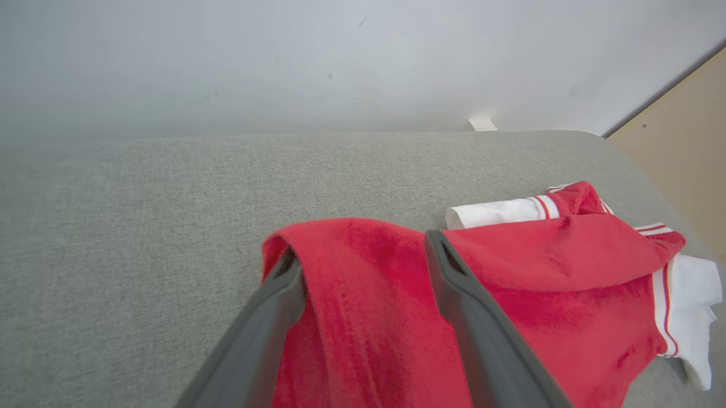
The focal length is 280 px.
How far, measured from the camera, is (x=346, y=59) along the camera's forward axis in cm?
43.9

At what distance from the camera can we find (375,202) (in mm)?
235

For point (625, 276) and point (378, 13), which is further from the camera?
point (378, 13)

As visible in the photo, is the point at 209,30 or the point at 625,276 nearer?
the point at 625,276

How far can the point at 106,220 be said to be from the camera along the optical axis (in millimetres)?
166

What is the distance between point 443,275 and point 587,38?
2.487 ft

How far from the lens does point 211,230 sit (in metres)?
0.179

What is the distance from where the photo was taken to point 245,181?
0.213 meters

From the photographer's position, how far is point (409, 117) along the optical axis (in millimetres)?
612

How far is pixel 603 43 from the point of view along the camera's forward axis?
0.593 metres

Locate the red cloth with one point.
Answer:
[539, 266]

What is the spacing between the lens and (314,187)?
0.744 ft

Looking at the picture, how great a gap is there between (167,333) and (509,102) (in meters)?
0.772

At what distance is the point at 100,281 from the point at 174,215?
0.173 feet

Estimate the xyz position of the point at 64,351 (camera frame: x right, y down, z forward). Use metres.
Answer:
(-0.138, 0.073, 0.122)

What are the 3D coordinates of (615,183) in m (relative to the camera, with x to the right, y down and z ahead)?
(0.340, -0.017, 0.363)

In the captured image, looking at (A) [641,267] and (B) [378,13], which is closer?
(A) [641,267]

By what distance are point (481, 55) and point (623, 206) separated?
1.146 ft
